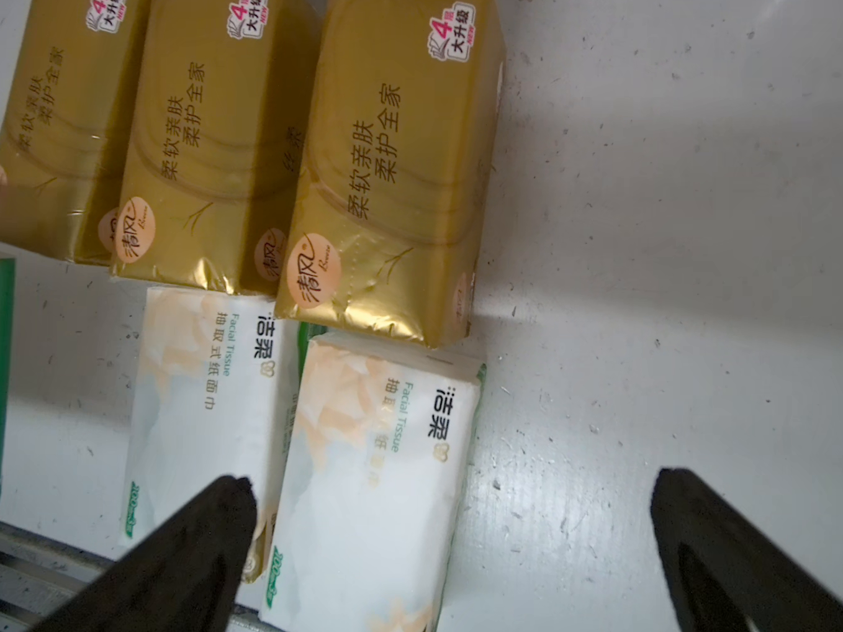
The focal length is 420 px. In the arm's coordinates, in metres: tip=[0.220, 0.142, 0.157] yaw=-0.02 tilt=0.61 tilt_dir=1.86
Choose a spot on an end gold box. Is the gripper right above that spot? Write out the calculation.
End gold box: pixel (382, 244)
Spot straight below the gripper: (500, 389)
Gap right in the image ≈ -0.046 m
Gap up in the image ≈ 0.068 m
Image right, in the arm's axes = (cos(yaw), sin(yaw)) = (cos(-0.02), sin(-0.02)) = (1.000, -0.020)
Image up, in the arm's axes = (-sin(yaw), cos(yaw)) = (0.020, 1.000)
Move = gap right × image right + gap up × image up = -0.046 × (1.000, -0.020) + 0.068 × (0.020, 1.000) = (-0.045, 0.069) m
Goal = tip + move = (0.220, 0.142) + (-0.045, 0.069) = (0.175, 0.211) m
Distance to move = √((-0.045)² + 0.069²) = 0.082 m
Lined up (within 0.02 m)? 0.082 ≥ 0.02, so no
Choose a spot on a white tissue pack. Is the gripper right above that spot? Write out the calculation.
White tissue pack: pixel (387, 399)
Spot straight below the gripper: (500, 389)
Gap right in the image ≈ -0.050 m
Gap up in the image ≈ 0.001 m
Image right, in the arm's axes = (cos(yaw), sin(yaw)) = (cos(-0.02), sin(-0.02)) = (1.000, -0.020)
Image up, in the arm's axes = (-sin(yaw), cos(yaw)) = (0.020, 1.000)
Move = gap right × image right + gap up × image up = -0.050 × (1.000, -0.020) + 0.001 × (0.020, 1.000) = (-0.050, 0.002) m
Goal = tip + move = (0.220, 0.142) + (-0.050, 0.002) = (0.170, 0.144) m
Distance to move = √((-0.050)² + 0.002²) = 0.050 m
Lined up (within 0.02 m)? 0.050 ≥ 0.02, so no
